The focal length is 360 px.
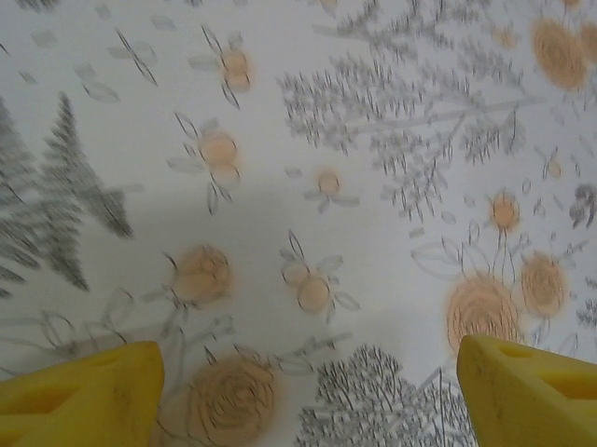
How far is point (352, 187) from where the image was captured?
14.4cm

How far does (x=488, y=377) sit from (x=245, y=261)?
7.7 centimetres

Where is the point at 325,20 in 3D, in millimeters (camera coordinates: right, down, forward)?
(10, -89, 157)

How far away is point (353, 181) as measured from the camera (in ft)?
0.474

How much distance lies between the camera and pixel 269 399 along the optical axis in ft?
0.380

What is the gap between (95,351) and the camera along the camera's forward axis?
102mm

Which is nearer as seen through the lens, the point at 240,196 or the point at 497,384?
the point at 497,384

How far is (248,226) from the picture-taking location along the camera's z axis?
0.126m

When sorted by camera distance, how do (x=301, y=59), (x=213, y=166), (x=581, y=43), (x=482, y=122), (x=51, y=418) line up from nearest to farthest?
(x=51, y=418) < (x=213, y=166) < (x=301, y=59) < (x=482, y=122) < (x=581, y=43)

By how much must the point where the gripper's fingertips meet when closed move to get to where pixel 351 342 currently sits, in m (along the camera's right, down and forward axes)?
(0.016, 0.008, 0.036)

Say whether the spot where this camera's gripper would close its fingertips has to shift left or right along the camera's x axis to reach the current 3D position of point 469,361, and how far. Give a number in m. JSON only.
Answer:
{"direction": "right", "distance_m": 0.039}

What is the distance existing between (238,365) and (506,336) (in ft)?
0.378

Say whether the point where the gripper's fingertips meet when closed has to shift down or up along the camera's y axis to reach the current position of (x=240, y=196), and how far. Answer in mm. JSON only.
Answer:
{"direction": "up", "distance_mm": 44}

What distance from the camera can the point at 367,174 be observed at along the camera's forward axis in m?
0.147

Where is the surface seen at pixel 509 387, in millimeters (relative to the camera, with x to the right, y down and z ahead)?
(41, 32, 71)

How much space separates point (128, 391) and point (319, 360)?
64 millimetres

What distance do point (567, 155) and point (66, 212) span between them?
0.235 m

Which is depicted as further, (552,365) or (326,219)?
(326,219)

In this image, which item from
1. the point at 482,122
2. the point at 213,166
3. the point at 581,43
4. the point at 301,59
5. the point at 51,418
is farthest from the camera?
the point at 581,43

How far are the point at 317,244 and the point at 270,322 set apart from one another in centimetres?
3.2

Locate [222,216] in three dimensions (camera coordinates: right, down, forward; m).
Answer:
(-0.027, -0.003, 0.123)

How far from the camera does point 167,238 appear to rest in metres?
0.116

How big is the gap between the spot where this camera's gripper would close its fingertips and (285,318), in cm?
3.1

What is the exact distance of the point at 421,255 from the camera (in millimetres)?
148

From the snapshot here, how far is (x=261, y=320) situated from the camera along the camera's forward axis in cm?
12.0

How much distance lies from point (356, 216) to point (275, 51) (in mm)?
74

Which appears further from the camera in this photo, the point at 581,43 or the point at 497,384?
the point at 581,43
